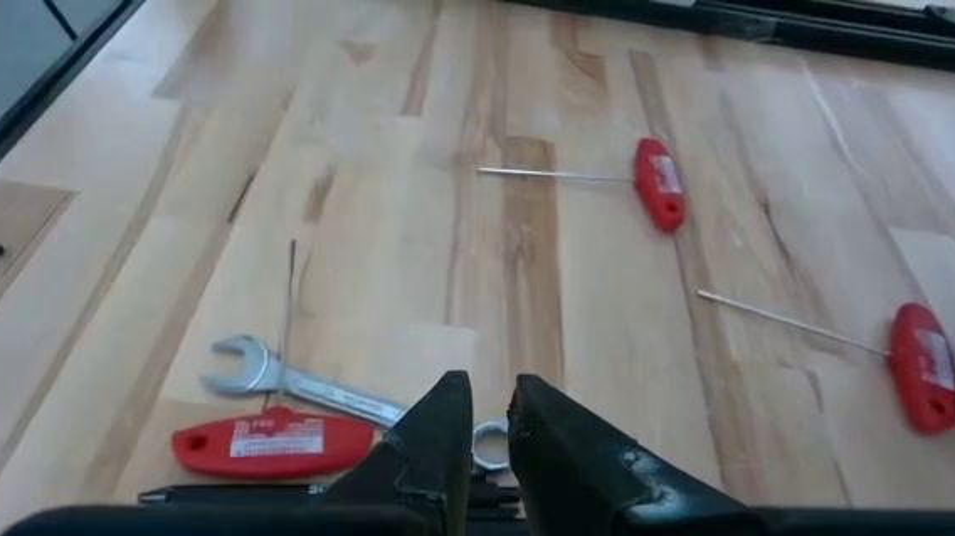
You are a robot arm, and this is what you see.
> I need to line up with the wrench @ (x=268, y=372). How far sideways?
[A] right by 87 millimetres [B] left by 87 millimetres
[B]
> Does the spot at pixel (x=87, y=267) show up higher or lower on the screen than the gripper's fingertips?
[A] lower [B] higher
[B]
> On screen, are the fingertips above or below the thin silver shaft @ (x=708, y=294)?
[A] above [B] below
[B]
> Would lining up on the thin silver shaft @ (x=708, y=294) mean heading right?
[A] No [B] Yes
[B]
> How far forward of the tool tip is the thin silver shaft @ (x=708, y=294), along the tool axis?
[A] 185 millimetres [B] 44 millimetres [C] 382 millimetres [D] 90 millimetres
[A]
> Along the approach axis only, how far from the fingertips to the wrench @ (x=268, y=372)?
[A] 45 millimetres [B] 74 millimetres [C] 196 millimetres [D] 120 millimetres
[D]
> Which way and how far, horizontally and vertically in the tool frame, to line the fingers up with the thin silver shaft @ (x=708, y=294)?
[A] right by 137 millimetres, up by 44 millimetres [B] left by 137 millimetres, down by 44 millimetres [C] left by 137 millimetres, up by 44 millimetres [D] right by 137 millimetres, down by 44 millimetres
[D]
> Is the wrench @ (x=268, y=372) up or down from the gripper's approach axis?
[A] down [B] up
[A]
